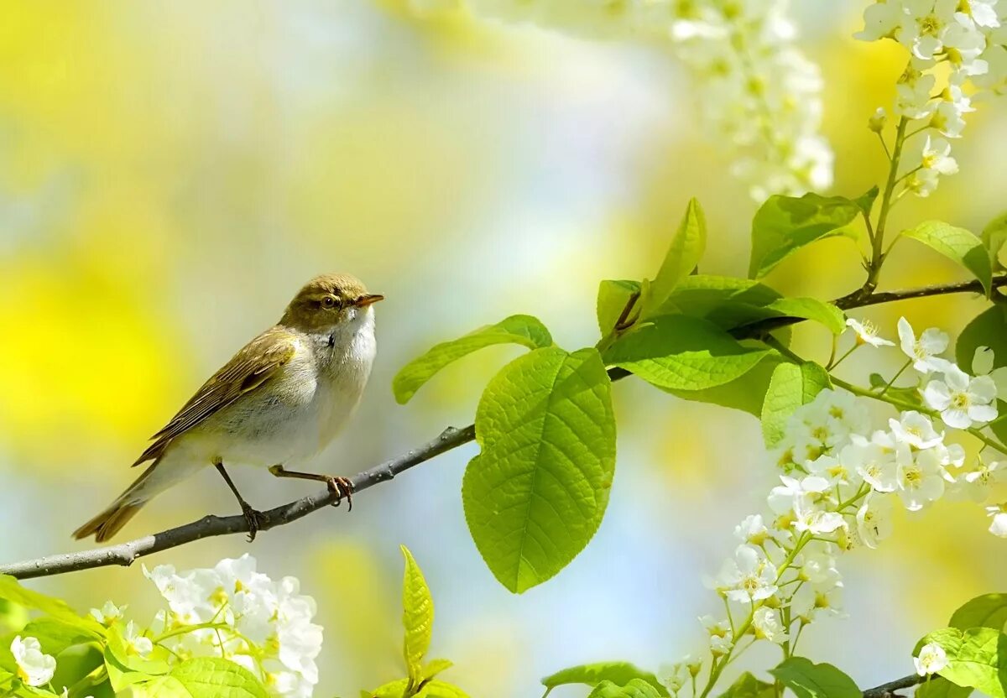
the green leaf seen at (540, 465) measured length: 2.5 inches
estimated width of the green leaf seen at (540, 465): 1.3 inches
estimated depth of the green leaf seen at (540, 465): 15.0 inches
